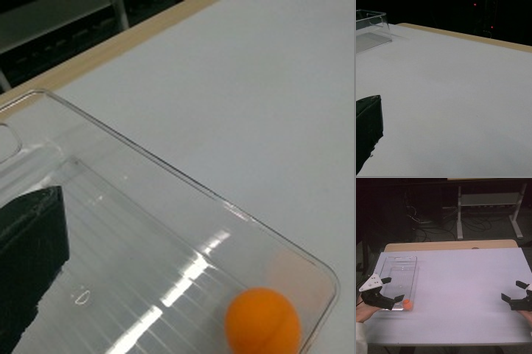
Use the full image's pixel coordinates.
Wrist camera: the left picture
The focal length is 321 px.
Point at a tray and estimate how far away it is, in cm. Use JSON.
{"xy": [126, 166], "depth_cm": 30.7}
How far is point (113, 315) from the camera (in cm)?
21.2
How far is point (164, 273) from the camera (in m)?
0.229
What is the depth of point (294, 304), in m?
0.207
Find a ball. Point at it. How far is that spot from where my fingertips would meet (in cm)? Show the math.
Where the fingertips would meet: pixel (222, 198), depth ≈ 11.4 cm
Ball: pixel (264, 323), depth ≈ 16.2 cm
Ahead = object depth − fingertip depth = 16.2 − 11.4 = 4.8 cm
Right of the fingertips ≈ 2.6 cm
Down from the fingertips ≈ 6.7 cm
Total distance = √(ahead² + right² + down²) = √(4.8² + 2.6² + 6.7²) = 8.6 cm
